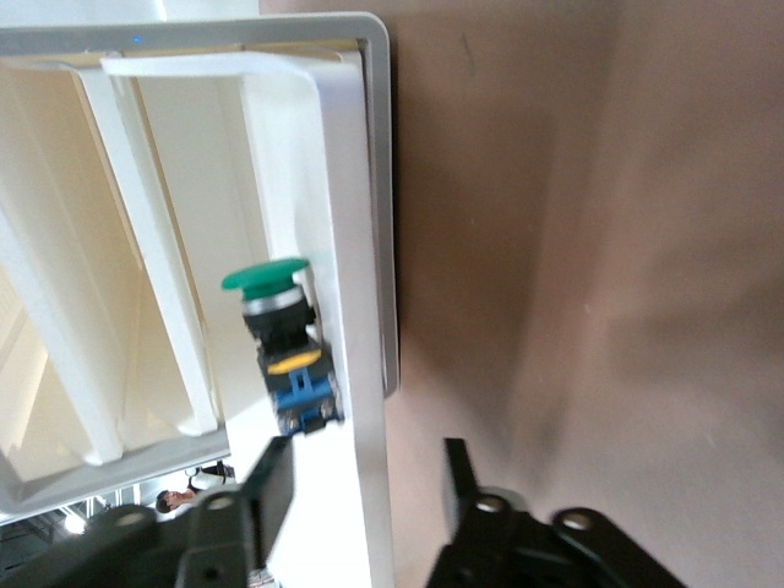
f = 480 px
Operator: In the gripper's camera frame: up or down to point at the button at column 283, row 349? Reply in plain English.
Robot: Head up to aim at the button at column 283, row 349.
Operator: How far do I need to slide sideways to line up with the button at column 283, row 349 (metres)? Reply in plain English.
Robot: Best guess: 0.039 metres left.
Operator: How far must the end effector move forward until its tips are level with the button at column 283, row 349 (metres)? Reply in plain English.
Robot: Still 0.048 metres.
